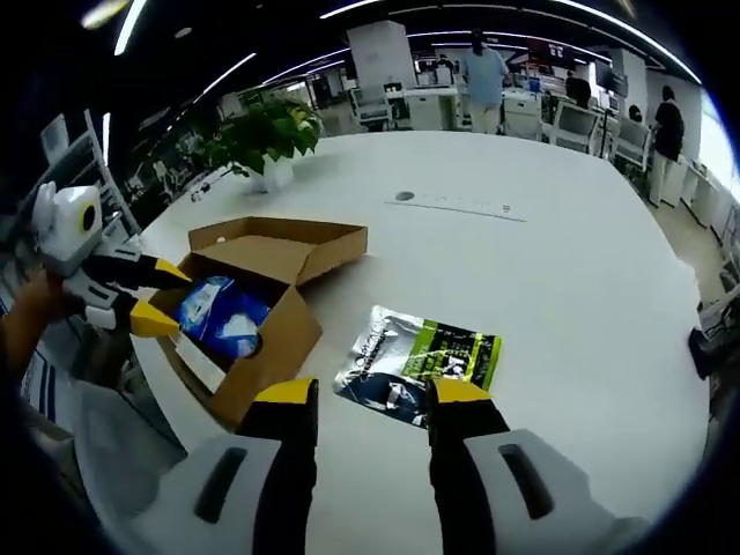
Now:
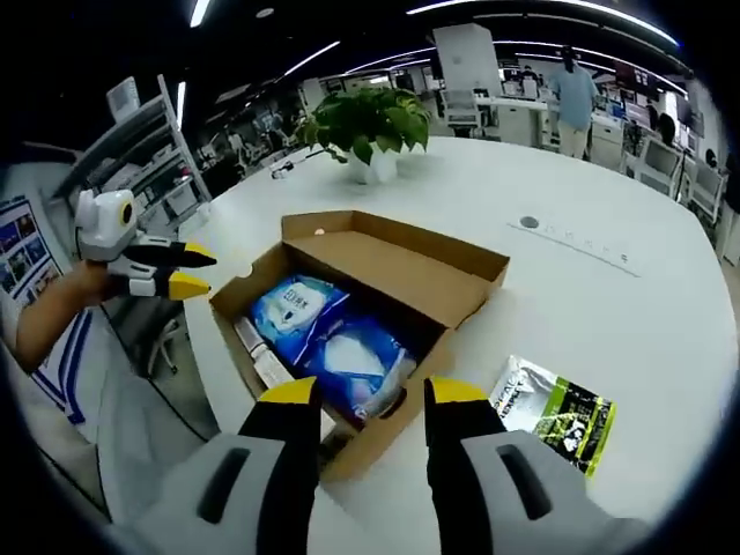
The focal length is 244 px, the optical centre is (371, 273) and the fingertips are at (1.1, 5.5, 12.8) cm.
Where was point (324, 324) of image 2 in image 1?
[218, 306]
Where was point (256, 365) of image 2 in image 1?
[177, 350]
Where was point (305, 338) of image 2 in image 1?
[205, 319]
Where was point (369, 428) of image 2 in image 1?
[236, 364]
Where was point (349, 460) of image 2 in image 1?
[224, 394]
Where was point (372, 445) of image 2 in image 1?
[240, 379]
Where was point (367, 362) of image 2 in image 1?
[248, 327]
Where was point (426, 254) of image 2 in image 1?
[303, 241]
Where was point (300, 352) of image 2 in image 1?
[203, 330]
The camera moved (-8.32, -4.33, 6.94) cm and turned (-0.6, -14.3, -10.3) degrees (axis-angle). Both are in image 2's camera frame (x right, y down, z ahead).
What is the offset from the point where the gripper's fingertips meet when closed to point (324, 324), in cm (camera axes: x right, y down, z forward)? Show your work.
Match in image 1: (218, 306)
Lens distortion: significant, but it mostly cancels in the depth
Corrected for the turn = (218, 306) rotated by (0.6, 14.3, 10.3) degrees = (290, 280)
Disparity in y = 280 − 324 = -44 px
Pixels from centre = 280 − 273 = 7 px
Depth = (focal length × move down − pixels from centre × move ahead) ÷ disparity = (244 × (-4.33) − 7 × 6.94) ÷ (-44) = (-1056.52 − 48.58) ÷ (-44) = -1105.1 ÷ (-44) = 25.1 cm
Right of the camera ≈ -5.0 cm
Down from the camera ≈ 5.4 cm
From the fingertips = (right, down, depth) − fingertips = (-5.0, 5.4, 25.1) − (1.1, 5.5, 12.8) = (-6.1, -0.1, 12.3) cm
Between the fingers? no
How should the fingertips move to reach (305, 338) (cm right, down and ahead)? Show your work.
Match in image 1: (205, 319)
Lens distortion: significant, but it mostly cancels in the depth
Corrected for the turn = (205, 319) rotated by (0.6, 14.3, 10.3) degrees = (278, 289)
Disparity in y = 289 − 338 = -49 px
Pixels from centre = 289 − 273 = 16 px
Depth = (focal length × move down − pixels from centre × move ahead) ÷ disparity = (244 × (-4.33) − 16 × 6.94) ÷ (-49) = (-1056.52 − 111.04) ÷ (-49) = -1167.56 ÷ (-49) = 23.8 cm
Right of the camera ≈ -6.7 cm
Down from the camera ≈ 6.7 cm
From the fingertips = (right, down, depth) − fingertips = (-6.7, 6.7, 23.8) − (1.1, 5.5, 12.8) = (-7.8, 1.2, 11.0) cm
Between the fingers? no
